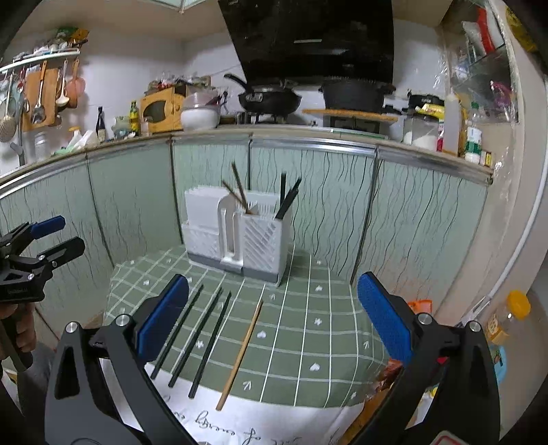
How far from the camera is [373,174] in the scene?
589mm

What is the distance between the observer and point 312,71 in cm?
96.3

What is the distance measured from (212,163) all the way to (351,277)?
73.1 centimetres

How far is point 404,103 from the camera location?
2.854 feet

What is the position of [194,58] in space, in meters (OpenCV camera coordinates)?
(-0.636, -1.313, 1.266)

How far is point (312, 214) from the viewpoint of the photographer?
2.429ft

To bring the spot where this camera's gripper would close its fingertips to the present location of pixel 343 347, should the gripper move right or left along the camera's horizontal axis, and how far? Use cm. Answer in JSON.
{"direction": "right", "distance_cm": 12.2}

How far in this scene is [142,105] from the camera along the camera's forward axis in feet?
3.651

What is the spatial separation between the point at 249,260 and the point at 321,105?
1059 mm

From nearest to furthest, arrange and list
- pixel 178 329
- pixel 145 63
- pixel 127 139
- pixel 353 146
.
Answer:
pixel 178 329 → pixel 353 146 → pixel 127 139 → pixel 145 63

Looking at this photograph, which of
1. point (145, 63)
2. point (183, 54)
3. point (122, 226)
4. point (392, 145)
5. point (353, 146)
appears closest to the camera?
point (392, 145)

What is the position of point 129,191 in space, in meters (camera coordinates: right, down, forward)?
(-0.618, -0.118, 0.759)

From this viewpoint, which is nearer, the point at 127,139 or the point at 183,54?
the point at 127,139

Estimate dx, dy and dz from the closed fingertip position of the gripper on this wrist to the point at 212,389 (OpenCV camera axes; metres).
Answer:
(-0.088, 0.216, 0.096)

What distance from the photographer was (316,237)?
0.764 metres

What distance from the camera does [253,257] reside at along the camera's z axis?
43.2 centimetres

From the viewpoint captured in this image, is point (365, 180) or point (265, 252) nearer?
point (265, 252)

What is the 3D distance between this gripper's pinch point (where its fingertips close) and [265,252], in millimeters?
292

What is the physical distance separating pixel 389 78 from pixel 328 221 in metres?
0.856

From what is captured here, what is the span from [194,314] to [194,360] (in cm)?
10.4

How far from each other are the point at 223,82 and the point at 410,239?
1.497 metres

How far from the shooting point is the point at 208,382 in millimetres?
235

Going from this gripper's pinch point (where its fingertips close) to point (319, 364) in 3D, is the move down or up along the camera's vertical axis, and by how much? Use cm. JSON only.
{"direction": "down", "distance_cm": 19.7}

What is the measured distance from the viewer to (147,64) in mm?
1022

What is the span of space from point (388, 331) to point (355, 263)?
28.09 inches

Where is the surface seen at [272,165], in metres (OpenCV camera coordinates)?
(0.001, -0.193, 0.738)
